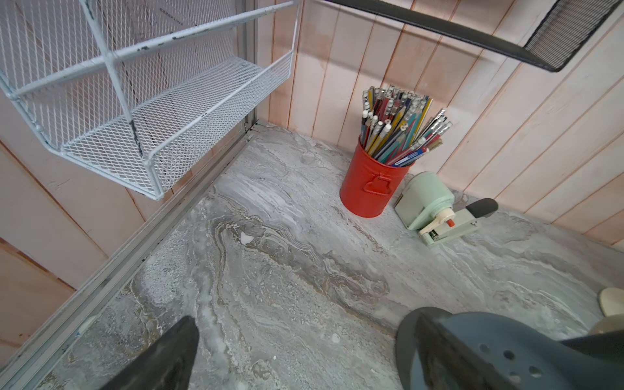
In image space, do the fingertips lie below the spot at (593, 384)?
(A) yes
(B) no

(B)

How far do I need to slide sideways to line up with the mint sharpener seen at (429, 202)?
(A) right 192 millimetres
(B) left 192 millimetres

(A)

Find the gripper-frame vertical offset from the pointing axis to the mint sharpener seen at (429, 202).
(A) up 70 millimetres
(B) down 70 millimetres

(B)

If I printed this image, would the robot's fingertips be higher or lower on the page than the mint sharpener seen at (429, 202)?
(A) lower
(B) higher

(A)

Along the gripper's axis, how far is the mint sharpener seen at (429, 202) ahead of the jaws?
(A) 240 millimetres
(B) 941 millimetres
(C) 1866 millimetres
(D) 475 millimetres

(A)

